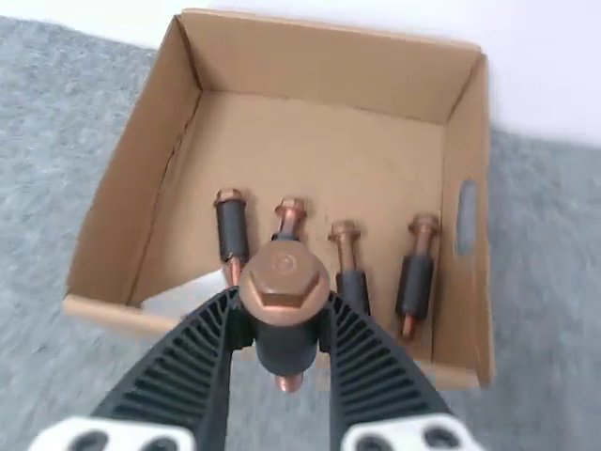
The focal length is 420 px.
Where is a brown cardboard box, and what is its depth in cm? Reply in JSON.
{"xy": [363, 122], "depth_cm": 32.1}
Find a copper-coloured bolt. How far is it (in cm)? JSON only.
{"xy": [291, 210], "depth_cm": 27.9}
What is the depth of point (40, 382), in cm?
24.1
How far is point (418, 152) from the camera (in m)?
0.31
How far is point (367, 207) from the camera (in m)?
0.29
